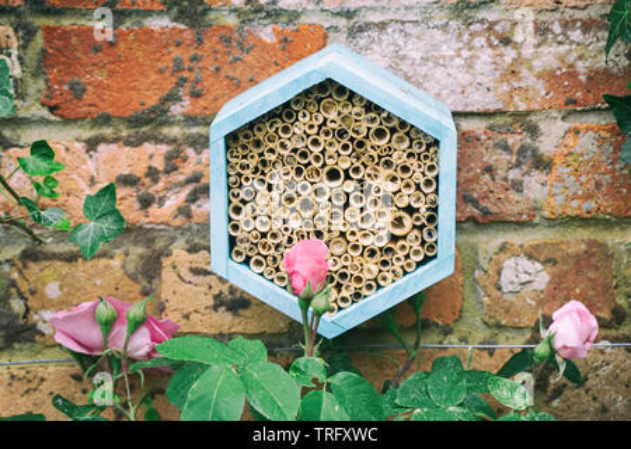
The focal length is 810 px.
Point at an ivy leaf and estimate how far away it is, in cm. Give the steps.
Position in the image: (98, 220)
Edges: (84, 256), (114, 185)
Size in pixels = sqrt((114 - 84)^2 + (256 - 185)^2) = 77 px
True size ≈ 5.3 cm
Distance from the camera = focal length * true size / size in pixels = 810 * 5.3 / 77 = 55.8 cm
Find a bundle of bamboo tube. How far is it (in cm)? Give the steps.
Position in the image: (333, 190)
Edges: (226, 153), (436, 223)
Size in pixels = sqrt((436 - 226)^2 + (223 - 153)^2) = 221 px
True size ≈ 15.0 cm
Distance from the camera = focal length * true size / size in pixels = 810 * 15.0 / 221 = 55.0 cm
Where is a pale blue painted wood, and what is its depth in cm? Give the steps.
Position in the image: (387, 100)
Edges: (326, 336), (342, 47)
Size in pixels = sqrt((342 - 326)^2 + (336 - 47)^2) = 289 px
True size ≈ 19.3 cm
Distance from the camera = focal length * true size / size in pixels = 810 * 19.3 / 289 = 54.1 cm
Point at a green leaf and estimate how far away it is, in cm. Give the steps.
Position in the image: (199, 351)
Edges: (157, 345), (244, 358)
Size in pixels = sqrt((244 - 157)^2 + (358 - 345)^2) = 88 px
True size ≈ 5.3 cm
Distance from the camera = focal length * true size / size in pixels = 810 * 5.3 / 88 = 48.8 cm
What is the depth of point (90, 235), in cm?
55.8
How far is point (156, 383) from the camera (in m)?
0.633
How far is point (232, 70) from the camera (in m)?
0.620
